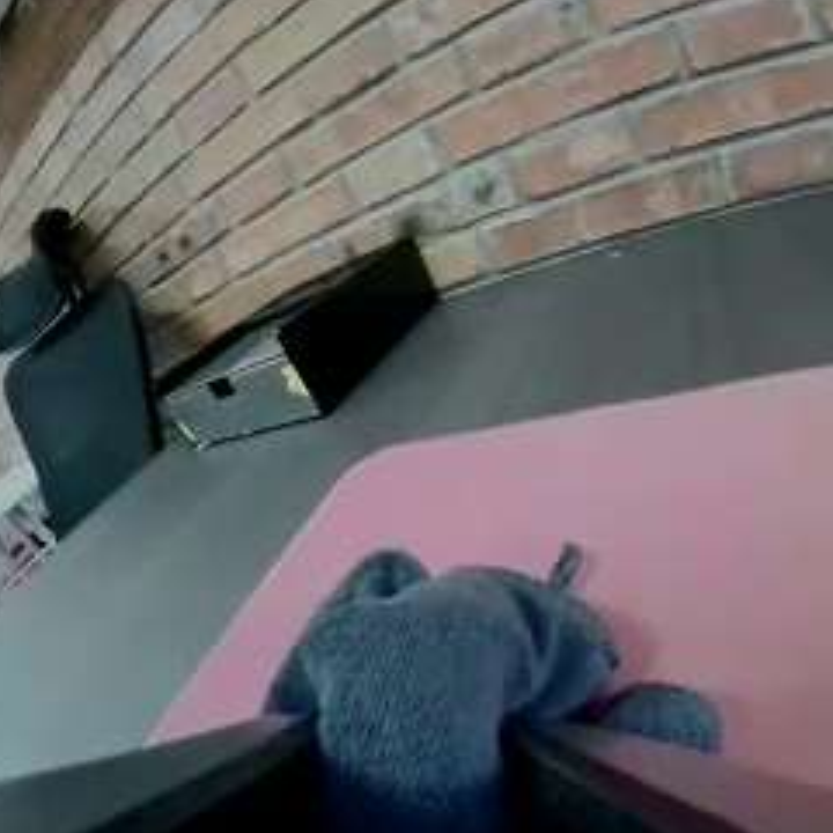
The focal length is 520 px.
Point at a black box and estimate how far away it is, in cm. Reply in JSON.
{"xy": [293, 366], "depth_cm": 39.7}
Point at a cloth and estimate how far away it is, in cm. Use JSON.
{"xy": [407, 675], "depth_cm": 9.5}
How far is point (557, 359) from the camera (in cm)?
31.1
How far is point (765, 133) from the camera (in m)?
0.358
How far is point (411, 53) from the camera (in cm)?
43.8
